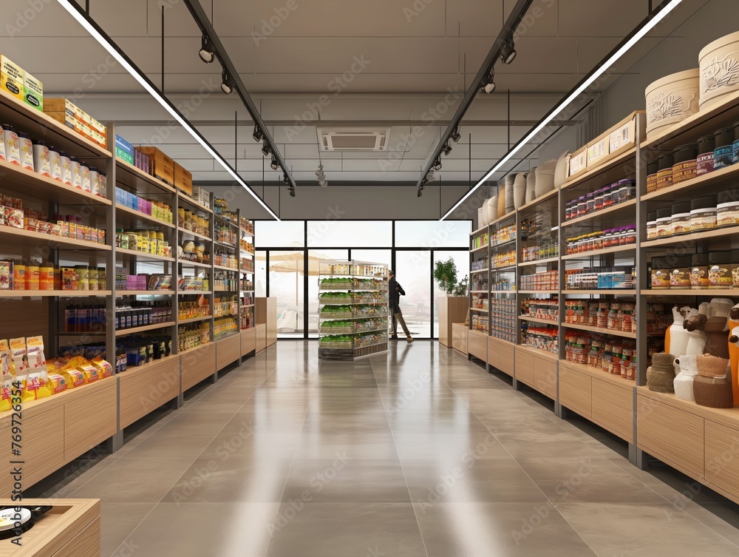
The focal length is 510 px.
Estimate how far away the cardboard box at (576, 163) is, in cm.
551.4
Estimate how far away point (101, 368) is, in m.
4.377
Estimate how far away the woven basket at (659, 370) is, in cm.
384.4
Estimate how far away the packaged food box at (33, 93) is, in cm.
349.4
